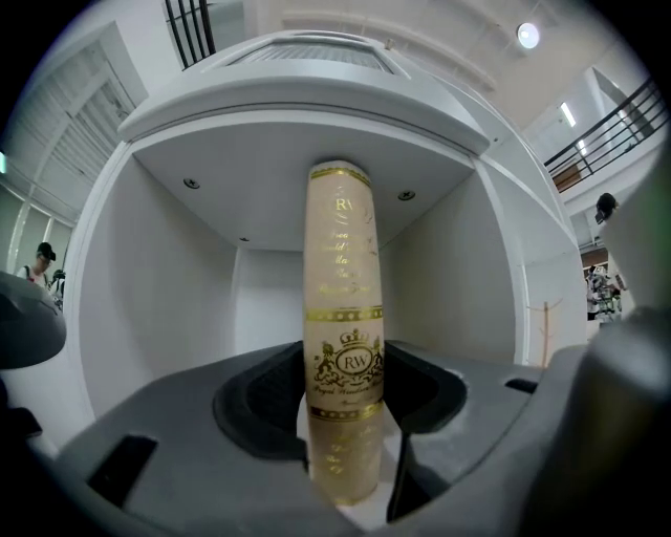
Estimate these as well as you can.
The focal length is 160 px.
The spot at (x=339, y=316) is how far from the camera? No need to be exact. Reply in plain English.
3 in or so.

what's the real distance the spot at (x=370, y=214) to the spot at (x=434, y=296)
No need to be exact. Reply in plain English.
About 4 in, straight-line.

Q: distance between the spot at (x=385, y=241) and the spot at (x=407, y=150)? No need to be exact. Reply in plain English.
My estimate is 6 in.

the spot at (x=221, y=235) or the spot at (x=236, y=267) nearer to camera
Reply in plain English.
The spot at (x=221, y=235) is nearer.

